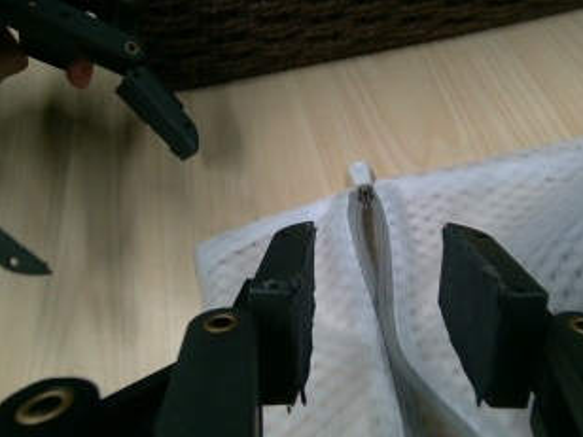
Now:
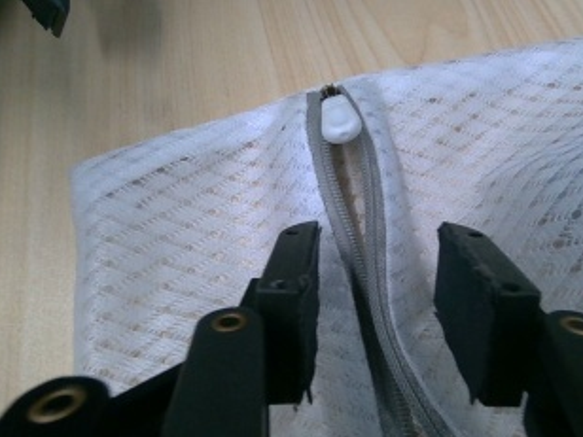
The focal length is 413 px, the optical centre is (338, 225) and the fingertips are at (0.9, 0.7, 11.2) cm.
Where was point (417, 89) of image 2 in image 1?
[425, 189]
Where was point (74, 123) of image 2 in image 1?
[190, 215]
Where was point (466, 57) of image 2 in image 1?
[459, 166]
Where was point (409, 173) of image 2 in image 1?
[421, 247]
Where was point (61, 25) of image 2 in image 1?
[190, 155]
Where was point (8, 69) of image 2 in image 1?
[143, 178]
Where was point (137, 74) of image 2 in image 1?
[230, 179]
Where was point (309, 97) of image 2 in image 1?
[350, 195]
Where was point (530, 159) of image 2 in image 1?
[506, 238]
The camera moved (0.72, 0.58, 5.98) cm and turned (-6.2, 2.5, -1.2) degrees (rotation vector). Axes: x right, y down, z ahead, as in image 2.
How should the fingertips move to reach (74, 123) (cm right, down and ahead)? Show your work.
Same point in image 1: (190, 215)
Lens distortion: small
With the camera's turn undone = (190, 215) rotated by (6.2, -2.5, 1.2) degrees = (169, 166)
Shift in x = 169 - 74 = 95 px
Pixels from centre = 169 - 338 = -169 px
Depth = (focal length * move right - pixels from centre * move ahead) / shift = (413 * 0.72 - (-169) * 5.98) / 95 = (297.36 - (-1010.62)) / 95 = 1307.98 / 95 = 13.8 cm
Right of the camera = (x - centre x) * depth / focal length = (74 - 338) * 13.8 / 413 = -8.8 cm
Down from the camera = (y - centre y) * depth / focal length = (123 - 225) * 13.8 / 413 = -3.4 cm
From the fingertips = (right, down, depth) - fingertips = (-8.8, -3.4, 13.8) - (0.9, 0.7, 11.2) = (-9.7, -4.1, 2.6) cm
Is that point where the fingertips would close? no
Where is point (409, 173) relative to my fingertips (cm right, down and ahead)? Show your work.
Same point in image 1: (421, 247)
Lens distortion: small
With the camera's turn undone = (421, 247) rotated by (6.2, -2.5, 1.2) degrees = (402, 204)
Shift in y = 204 - 173 = 31 px
Pixels from centre = 204 - 225 = -21 px
Depth = (focal length * move down - pixels from centre * move ahead) / shift = (413 * 0.58 - (-21) * 5.98) / 31 = (239.54 - (-125.58)) / 31 = 365.12 / 31 = 11.8 cm
Right of the camera = (x - centre x) * depth / focal length = (409 - 338) * 11.8 / 413 = 2.0 cm
Down from the camera = (y - centre y) * depth / focal length = (173 - 225) * 11.8 / 413 = -1.5 cm
From the fingertips = (right, down, depth) - fingertips = (2.0, -1.5, 11.8) - (0.9, 0.7, 11.2) = (1.1, -2.2, 0.6) cm
Is that point where the fingertips would close? no
